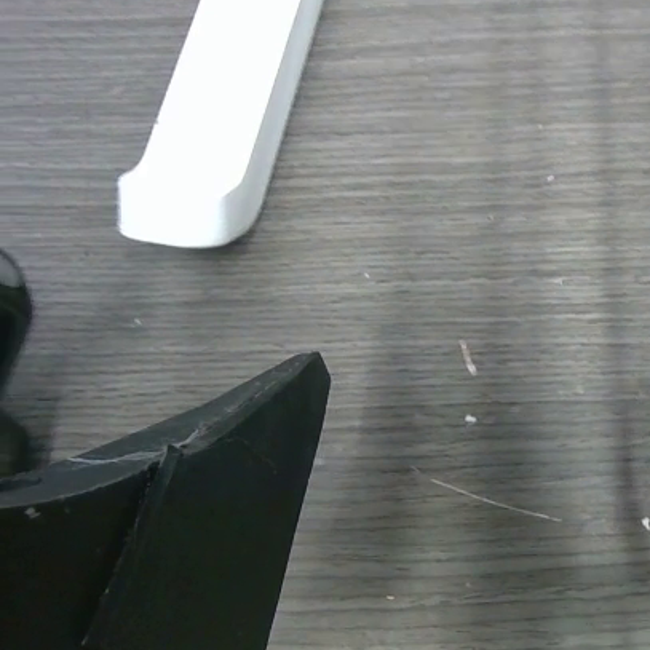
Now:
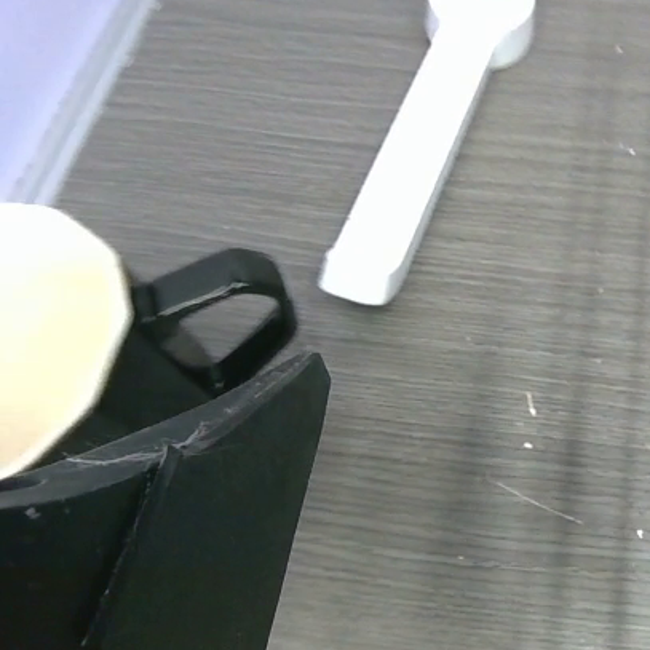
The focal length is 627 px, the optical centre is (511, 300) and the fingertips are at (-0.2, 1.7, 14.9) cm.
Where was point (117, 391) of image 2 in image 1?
out of view
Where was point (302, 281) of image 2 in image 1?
[113, 228]
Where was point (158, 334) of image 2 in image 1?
out of view
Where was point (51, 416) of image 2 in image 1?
out of view
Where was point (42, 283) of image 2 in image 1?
out of view
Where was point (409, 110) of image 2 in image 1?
out of view
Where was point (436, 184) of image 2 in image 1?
[285, 60]
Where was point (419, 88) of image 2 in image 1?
out of view
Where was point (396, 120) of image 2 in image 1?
out of view
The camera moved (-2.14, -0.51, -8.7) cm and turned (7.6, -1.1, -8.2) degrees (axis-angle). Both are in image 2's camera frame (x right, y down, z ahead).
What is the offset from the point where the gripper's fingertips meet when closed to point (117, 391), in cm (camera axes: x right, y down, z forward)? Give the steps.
Match in image 1: out of view, so can't triangulate
Depth by eye ~ 16.8 cm
Right of the camera ~ -10.7 cm
Down from the camera ~ 2.5 cm
From the fingertips = (right, down, depth) - fingertips = (-10.7, 2.5, 16.8) - (-0.2, 1.7, 14.9) = (-10.5, 0.8, 1.9) cm
Would closing now pinch that exact spot? no
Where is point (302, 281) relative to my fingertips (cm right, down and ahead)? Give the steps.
Match in image 1: (113, 228)
Lens distortion: small
Corrected for the turn = (113, 228) rotated by (-7.6, 1.1, 8.2) degrees = (142, 258)
Shift in x = 142 - 302 = -160 px
Pixels from centre = 142 - 511 = -369 px
Depth = (focal length * move right - pixels from centre * move ahead) / shift = (627 * (-2.14) - (-369) * (-8.7)) / (-160) = (-1341.78 - 3210.3) / (-160) = -4552.08 / (-160) = 28.5 cm
Right of the camera = (x - centre x) * depth / focal length = (302 - 511) * 28.5 / 627 = -9.5 cm
Down from the camera = (y - centre y) * depth / focal length = (281 - 300) * 28.5 / 627 = -0.9 cm
From the fingertips = (right, down, depth) - fingertips = (-9.5, -0.9, 28.5) - (-0.2, 1.7, 14.9) = (-9.3, -2.6, 13.6) cm
Would closing now pinch that exact spot? no
